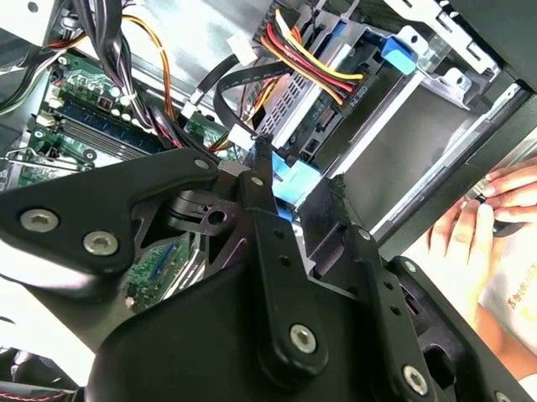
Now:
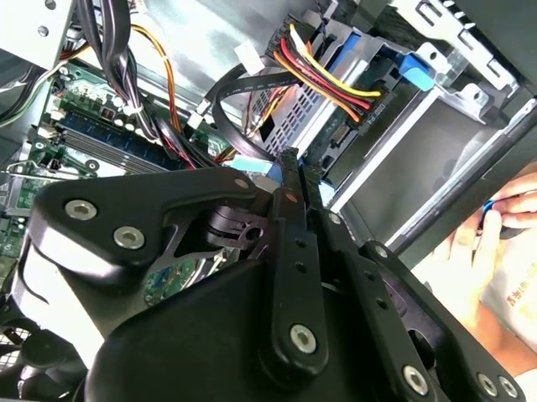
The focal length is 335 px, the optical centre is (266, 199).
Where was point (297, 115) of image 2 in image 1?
[286, 102]
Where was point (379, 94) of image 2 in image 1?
[361, 76]
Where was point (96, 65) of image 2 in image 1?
[94, 55]
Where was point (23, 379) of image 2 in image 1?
[17, 364]
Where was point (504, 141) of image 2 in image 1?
[488, 127]
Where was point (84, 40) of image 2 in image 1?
[81, 29]
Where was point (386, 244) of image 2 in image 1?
[373, 230]
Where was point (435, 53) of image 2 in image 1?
[415, 36]
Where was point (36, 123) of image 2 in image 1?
[35, 112]
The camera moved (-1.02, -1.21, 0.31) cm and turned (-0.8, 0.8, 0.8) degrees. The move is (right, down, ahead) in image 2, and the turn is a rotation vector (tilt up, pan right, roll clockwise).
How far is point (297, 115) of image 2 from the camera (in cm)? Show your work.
Match in image 1: (286, 102)
Lens distortion: small
With the camera's turn undone = (286, 102) rotated by (0.8, -0.8, -0.8) degrees = (280, 97)
Parallax in y = 97 - 115 = -18 px
Pixels from centre = 97 - 199 = -102 px
Depth = (focal length * move down - pixels from centre * move ahead) / parallax = (335 * (-1.21) - (-102) * 0.31) / (-18) = (-405.35 - (-31.62)) / (-18) = -373.73 / (-18) = 20.8 cm
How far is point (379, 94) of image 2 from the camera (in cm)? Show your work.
Match in image 1: (361, 76)
Lens distortion: small
With the camera's turn undone = (361, 76) rotated by (0.8, -0.8, -0.8) degrees = (355, 70)
Parallax in x = 355 - 379 = -24 px
Pixels from centre = 355 - 266 = 89 px
Depth = (focal length * move right - pixels from centre * move ahead) / parallax = (335 * (-1.02) - 89 * 0.31) / (-24) = (-341.7 - 27.59) / (-24) = -369.29 / (-24) = 15.4 cm
